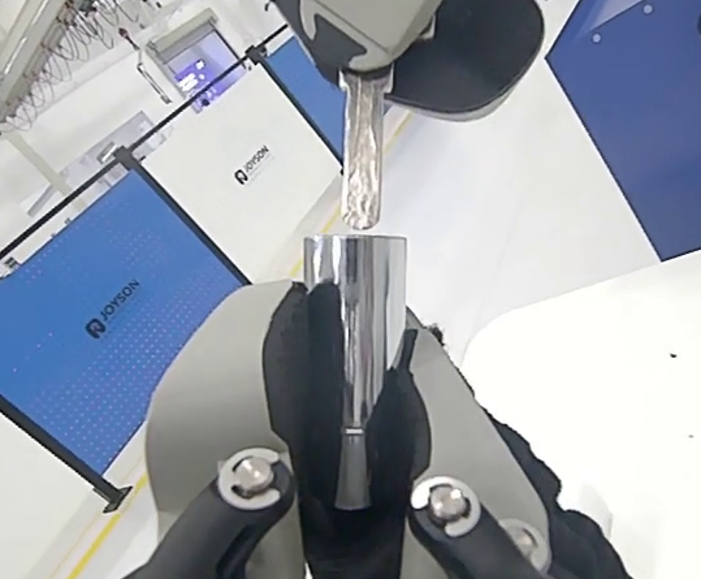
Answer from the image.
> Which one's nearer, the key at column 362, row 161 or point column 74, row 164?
the key at column 362, row 161
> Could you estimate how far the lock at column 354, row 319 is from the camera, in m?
approximately 0.117 metres
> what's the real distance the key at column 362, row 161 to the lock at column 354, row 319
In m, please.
approximately 0.034 metres
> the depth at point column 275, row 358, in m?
approximately 0.107 metres
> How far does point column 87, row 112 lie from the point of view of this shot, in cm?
approximately 586.9 centimetres
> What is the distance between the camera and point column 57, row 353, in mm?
approximately 2962 millimetres
